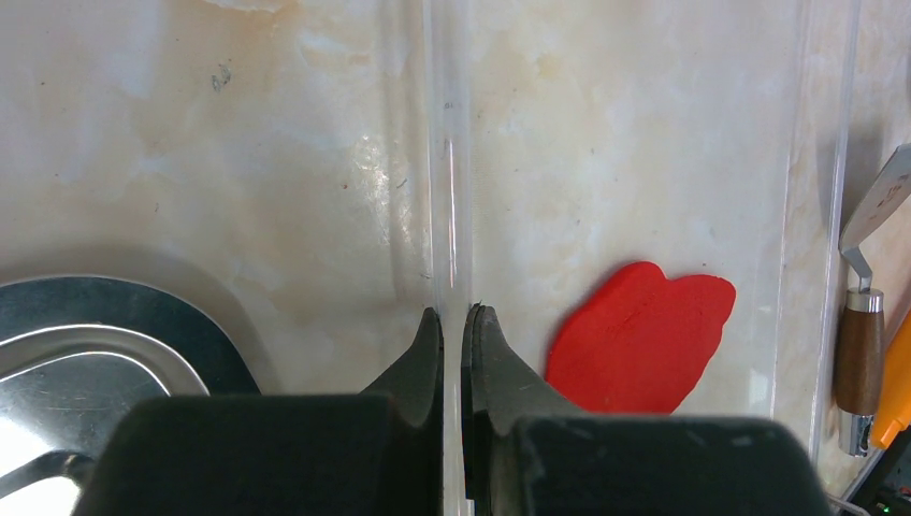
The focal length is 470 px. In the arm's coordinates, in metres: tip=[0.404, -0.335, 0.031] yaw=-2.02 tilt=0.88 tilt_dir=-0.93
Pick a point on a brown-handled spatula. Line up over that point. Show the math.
Brown-handled spatula: pixel (858, 346)
Going straight down, the gripper lands at: (443, 309)
Offset right in the picture ≈ 0.318 m
Offset up in the picture ≈ -0.060 m
Picture right, in the arm's axes = (cos(yaw), sin(yaw)) = (cos(-2.02), sin(-2.02)) = (-0.434, -0.901)
Picture up, in the arm's axes = (-sin(yaw), cos(yaw)) = (0.901, -0.434)
Move = offset right * picture right + offset up * picture up = 0.318 * (-0.434, -0.901) + (-0.060) * (0.901, -0.434) = (-0.192, -0.260) m
New position = tip + move = (0.404, -0.335) + (-0.192, -0.260) = (0.212, -0.595) m
Length of the move = sqrt((-0.192)^2 + (-0.260)^2) = 0.323 m
Lined up to begin with (within 0.02 m)? 0.323 >= 0.02, so no
